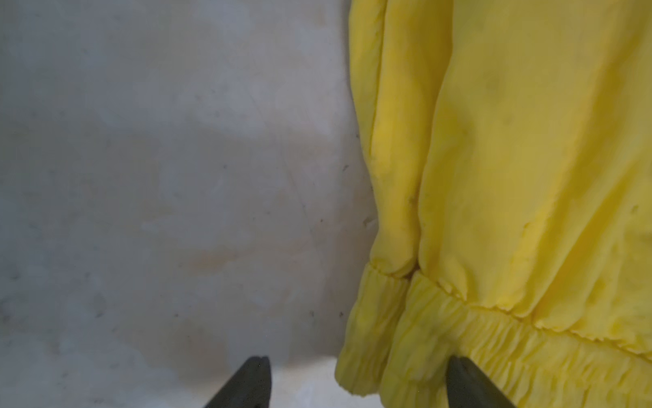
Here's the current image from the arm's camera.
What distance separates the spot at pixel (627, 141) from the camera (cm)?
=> approximately 8.2 cm
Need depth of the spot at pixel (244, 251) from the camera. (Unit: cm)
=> approximately 10.7 cm
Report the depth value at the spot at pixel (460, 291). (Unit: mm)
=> approximately 89 mm
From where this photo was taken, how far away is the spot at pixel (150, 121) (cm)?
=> approximately 9.8 cm
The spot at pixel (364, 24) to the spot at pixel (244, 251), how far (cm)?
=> approximately 8.9 cm
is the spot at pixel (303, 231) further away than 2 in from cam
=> yep
